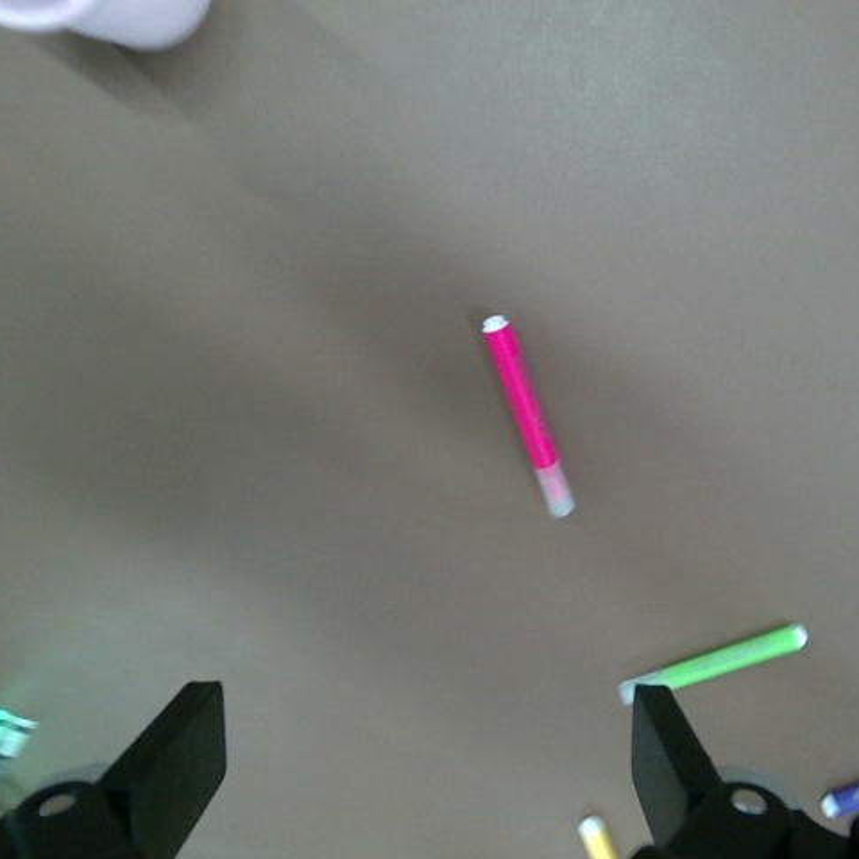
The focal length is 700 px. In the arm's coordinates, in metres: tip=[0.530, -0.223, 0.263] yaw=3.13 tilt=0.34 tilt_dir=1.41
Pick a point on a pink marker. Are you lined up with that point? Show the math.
Pink marker: at (498, 331)
Where the gripper would land: (478, 352)
Error right in the picture ~ 0.012 m
Error up in the picture ~ 0.015 m
Picture right, in the arm's axes = (cos(yaw), sin(yaw)) = (cos(3.13), sin(3.13)) = (-1.000, 0.012)
Picture up, in the arm's axes = (-sin(yaw), cos(yaw)) = (-0.012, -1.000)
Move = error right * picture right + error up * picture up = 0.012 * (-1.000, 0.012) + 0.015 * (-0.012, -1.000) = (-0.012, -0.015) m
Target = tip + move = (0.530, -0.223) + (-0.012, -0.015) = (0.518, -0.238) m
Length of the move = sqrt((-0.012)**2 + (-0.015)**2) = 0.019 m
Lined up (within 0.02 m)? 0.019 < 0.02, so yes
